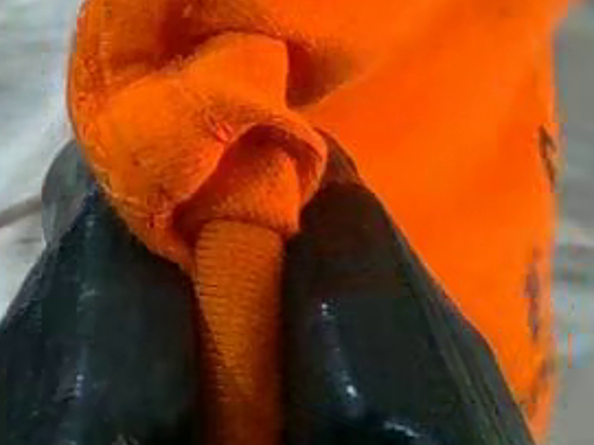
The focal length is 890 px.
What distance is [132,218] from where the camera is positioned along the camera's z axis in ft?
0.21

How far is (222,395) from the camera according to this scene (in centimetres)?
6.4

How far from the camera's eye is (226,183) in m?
0.07

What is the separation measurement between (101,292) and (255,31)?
2.4 cm

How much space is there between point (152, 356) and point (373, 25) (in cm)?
3.7

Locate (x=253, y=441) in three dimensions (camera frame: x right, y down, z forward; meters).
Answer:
(-0.003, 0.015, 0.064)

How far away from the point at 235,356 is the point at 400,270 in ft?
0.04

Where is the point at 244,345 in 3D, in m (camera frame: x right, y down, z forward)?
(-0.004, 0.009, 0.064)

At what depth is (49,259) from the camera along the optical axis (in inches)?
2.63

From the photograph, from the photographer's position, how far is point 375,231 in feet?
0.23

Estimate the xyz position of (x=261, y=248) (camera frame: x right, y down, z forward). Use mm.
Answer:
(-3, 2, 66)

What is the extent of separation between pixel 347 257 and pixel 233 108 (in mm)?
14

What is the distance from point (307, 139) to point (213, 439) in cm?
2.3

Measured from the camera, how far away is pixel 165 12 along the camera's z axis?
6.8 centimetres

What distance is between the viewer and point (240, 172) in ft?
0.22

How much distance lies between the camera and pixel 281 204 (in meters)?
0.07

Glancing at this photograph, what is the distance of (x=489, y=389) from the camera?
6.4 centimetres
